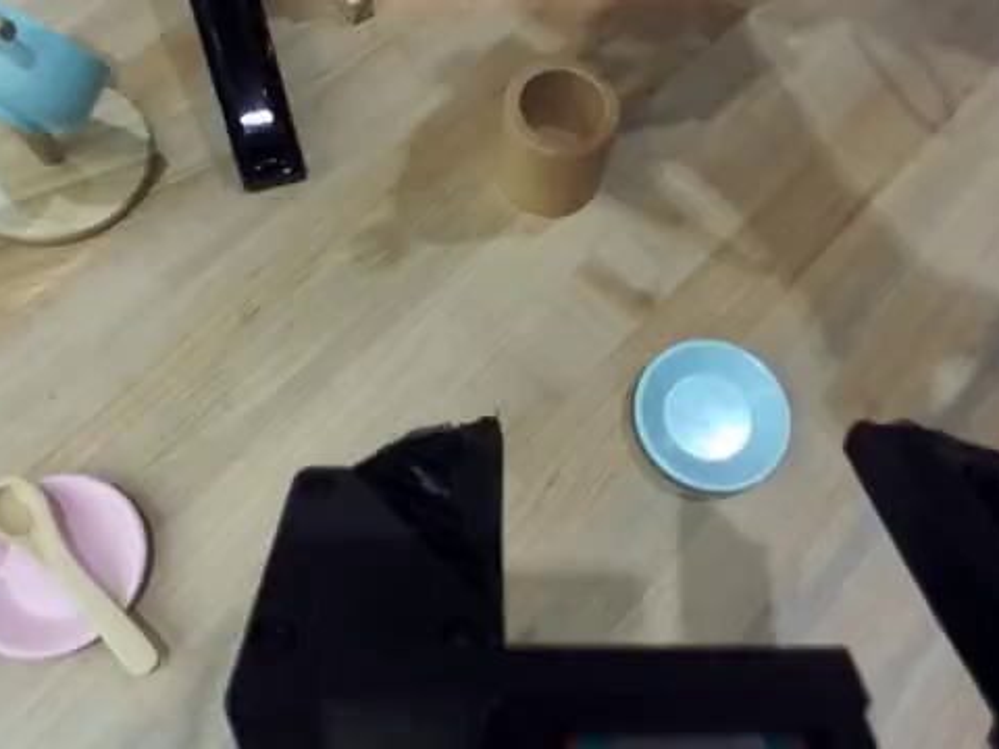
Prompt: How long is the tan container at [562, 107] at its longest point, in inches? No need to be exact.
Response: 3 inches

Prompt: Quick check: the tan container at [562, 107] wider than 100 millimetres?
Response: no

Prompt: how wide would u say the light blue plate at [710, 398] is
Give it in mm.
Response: 80 millimetres

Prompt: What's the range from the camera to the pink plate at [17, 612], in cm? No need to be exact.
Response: 33 centimetres

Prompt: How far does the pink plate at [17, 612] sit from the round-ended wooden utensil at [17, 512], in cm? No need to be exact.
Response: 4 centimetres

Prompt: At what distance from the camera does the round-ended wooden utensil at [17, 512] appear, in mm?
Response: 333 millimetres

